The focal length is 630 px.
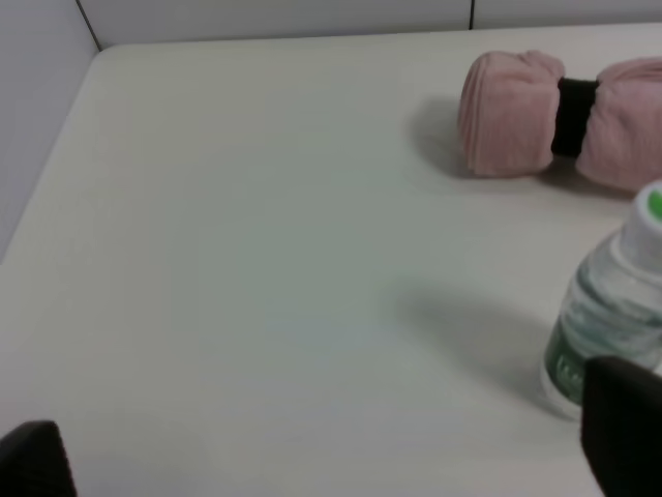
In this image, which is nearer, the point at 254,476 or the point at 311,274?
the point at 254,476

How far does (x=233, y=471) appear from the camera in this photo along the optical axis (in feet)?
1.387

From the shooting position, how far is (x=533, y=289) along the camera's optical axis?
0.485 meters

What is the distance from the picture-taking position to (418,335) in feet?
1.544

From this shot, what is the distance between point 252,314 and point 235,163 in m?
0.176

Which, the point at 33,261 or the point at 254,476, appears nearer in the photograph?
the point at 254,476

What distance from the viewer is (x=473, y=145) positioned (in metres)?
0.519

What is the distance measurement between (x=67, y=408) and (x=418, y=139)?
0.378m

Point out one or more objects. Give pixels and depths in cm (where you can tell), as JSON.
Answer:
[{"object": "pink rolled towel", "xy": [560, 119], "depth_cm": 50.4}, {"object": "water bottle", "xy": [611, 311]}]

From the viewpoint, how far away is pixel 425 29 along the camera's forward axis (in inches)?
27.83

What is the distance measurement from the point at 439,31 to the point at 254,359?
43.7cm

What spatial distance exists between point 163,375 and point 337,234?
18.1cm

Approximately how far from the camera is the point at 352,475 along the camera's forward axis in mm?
413

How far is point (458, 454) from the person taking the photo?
0.415 meters

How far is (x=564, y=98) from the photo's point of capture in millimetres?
500

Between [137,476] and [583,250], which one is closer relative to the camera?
[137,476]

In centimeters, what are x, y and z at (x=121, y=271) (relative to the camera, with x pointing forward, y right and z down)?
(53.9, -17.8, 2.3)

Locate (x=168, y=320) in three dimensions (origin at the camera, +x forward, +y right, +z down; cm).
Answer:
(50.3, -13.0, 6.1)
